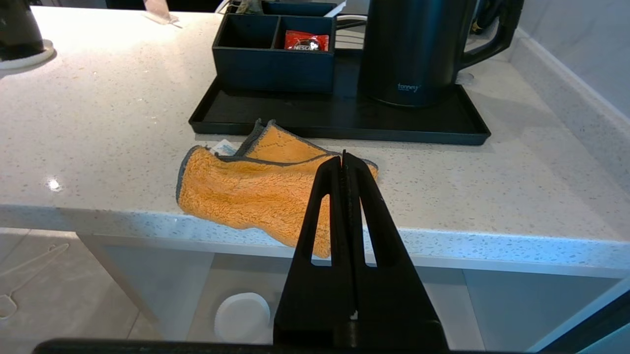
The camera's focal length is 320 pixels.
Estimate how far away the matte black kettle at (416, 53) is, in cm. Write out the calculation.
True size ≈ 17.5 cm
Opposite edges: (363, 53), (497, 53)
Size in the image = 497 - 363 = 134 px
Depth = focal length × true size / size in the image = 320 × 17.5 / 134 = 41.8 cm
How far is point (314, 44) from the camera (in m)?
0.46
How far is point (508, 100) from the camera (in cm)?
46.2
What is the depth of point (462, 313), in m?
0.62
